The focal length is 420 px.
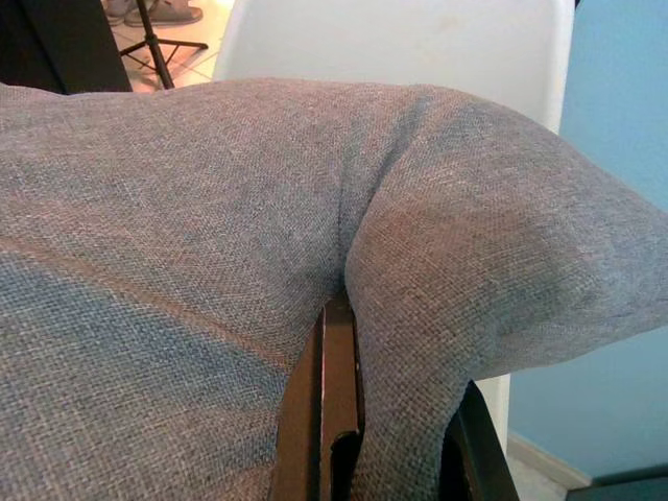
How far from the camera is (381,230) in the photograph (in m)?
0.086

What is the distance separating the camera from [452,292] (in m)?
0.067

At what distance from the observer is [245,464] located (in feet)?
0.253

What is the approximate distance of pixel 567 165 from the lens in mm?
102

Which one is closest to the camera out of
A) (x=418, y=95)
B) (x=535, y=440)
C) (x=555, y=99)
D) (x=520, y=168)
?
(x=520, y=168)

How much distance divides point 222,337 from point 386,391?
40 mm

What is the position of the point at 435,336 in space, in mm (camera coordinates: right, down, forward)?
(15, 14, 64)

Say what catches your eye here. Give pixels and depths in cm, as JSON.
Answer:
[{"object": "pillow", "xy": [210, 229], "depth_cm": 10.1}]

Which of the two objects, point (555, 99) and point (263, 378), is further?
point (555, 99)

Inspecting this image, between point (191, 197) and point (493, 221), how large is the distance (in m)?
0.070

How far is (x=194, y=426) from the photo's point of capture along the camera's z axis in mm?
78

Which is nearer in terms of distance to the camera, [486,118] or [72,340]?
[72,340]

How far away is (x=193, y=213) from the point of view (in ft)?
0.336

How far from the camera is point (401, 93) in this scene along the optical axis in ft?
0.414

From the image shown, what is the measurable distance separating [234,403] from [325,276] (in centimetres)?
3.7

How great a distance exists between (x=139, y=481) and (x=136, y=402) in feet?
0.044

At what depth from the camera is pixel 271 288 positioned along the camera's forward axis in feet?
0.325

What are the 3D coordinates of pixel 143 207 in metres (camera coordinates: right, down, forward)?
(-0.046, -0.009, 0.101)
